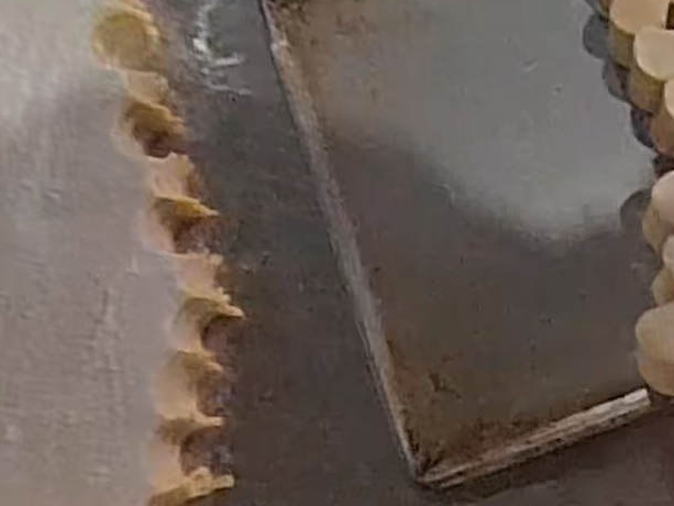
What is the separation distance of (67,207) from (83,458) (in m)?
0.134

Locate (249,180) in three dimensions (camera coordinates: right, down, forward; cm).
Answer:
(-4.8, -4.1, 53.7)

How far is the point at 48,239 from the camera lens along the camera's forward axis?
1.630 feet

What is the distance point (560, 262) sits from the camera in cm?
47.6

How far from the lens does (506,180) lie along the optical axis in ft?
1.650

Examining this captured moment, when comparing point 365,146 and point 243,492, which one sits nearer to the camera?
point 243,492

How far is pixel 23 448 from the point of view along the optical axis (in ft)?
1.500

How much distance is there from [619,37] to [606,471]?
0.247 m

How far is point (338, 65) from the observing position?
1.815ft

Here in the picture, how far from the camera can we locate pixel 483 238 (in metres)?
0.489

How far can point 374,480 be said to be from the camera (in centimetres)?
45.3

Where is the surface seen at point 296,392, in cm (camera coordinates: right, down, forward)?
(-2.0, 7.5, 48.4)

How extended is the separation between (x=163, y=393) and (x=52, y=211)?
117 mm

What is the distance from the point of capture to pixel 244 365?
0.498 m

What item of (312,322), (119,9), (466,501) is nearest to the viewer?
(466,501)

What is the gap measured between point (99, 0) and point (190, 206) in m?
0.137

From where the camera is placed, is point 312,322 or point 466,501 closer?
point 466,501

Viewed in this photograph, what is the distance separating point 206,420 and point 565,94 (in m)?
0.280

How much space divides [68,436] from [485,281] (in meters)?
0.222

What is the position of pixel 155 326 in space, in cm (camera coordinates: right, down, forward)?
(-8.9, 3.8, 47.1)

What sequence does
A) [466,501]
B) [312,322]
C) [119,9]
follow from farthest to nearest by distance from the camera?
[119,9] → [312,322] → [466,501]

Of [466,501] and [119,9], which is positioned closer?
[466,501]

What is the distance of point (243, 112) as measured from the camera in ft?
1.821
